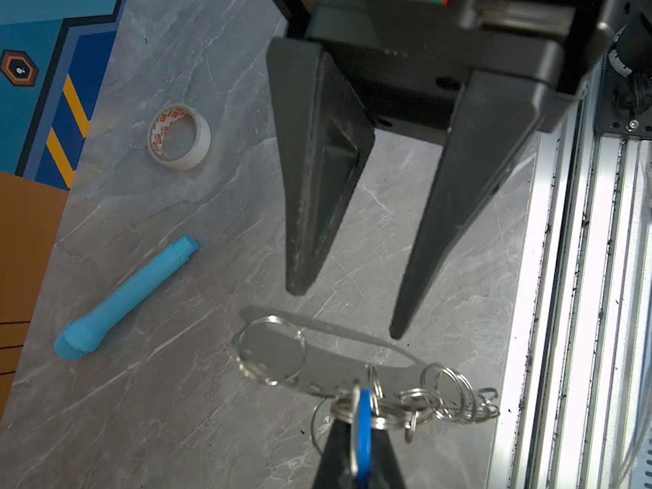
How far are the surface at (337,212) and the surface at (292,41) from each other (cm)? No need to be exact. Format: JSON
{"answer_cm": 6}
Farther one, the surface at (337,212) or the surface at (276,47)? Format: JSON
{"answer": "surface at (337,212)"}
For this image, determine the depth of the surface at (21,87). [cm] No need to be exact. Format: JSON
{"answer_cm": 53}
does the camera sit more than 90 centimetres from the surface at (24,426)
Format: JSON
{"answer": false}
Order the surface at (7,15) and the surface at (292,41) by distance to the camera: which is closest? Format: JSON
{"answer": "surface at (292,41)"}
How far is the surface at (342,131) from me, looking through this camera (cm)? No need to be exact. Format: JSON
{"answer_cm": 13}
